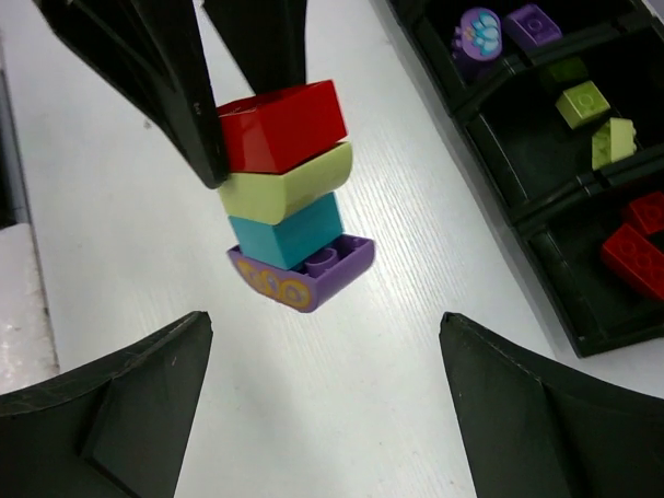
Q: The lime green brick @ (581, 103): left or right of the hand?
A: right
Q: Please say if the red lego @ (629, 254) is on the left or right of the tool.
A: right
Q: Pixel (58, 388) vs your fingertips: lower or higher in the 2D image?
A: lower
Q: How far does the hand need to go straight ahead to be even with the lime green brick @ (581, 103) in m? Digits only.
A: 0.299
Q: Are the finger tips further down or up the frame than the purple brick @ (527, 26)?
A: down
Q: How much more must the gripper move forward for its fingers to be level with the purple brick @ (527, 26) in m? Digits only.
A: 0.387
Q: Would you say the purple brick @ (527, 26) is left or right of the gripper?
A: right
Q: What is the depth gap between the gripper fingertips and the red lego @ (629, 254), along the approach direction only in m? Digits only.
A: 0.162
